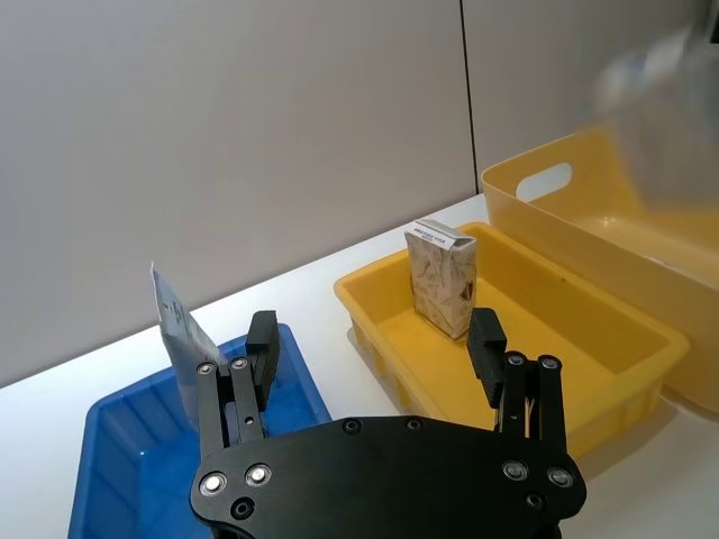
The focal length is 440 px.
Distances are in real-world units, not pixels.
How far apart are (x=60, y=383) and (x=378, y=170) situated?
411 millimetres

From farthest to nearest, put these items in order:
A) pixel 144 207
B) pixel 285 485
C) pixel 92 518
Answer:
1. pixel 144 207
2. pixel 92 518
3. pixel 285 485

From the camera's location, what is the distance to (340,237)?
56.3 cm

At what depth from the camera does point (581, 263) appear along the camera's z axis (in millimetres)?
324

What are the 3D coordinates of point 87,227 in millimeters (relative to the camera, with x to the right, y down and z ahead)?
(-264, -42, 426)

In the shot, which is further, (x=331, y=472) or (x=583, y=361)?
(x=583, y=361)

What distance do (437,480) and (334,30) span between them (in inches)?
17.57

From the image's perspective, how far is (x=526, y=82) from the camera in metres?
0.581

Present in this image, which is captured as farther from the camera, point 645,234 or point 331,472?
point 645,234

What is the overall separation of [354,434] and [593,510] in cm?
21.3

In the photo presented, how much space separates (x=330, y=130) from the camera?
1.603ft

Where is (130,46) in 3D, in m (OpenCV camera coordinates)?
(-0.194, -0.192, 0.374)

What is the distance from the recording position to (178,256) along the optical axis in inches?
18.96

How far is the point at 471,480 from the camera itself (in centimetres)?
10.9

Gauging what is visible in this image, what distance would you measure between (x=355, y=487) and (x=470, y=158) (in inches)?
21.66

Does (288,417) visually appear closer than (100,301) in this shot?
Yes

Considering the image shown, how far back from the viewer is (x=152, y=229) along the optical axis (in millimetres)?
455

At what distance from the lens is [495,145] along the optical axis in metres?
0.606

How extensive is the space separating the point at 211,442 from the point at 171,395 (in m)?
0.222

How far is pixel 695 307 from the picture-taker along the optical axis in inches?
10.13

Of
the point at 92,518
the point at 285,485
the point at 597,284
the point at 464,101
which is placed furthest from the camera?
the point at 464,101

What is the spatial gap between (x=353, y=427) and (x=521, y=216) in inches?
11.41

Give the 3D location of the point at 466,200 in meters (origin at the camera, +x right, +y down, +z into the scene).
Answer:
(0.152, -0.099, 0.621)
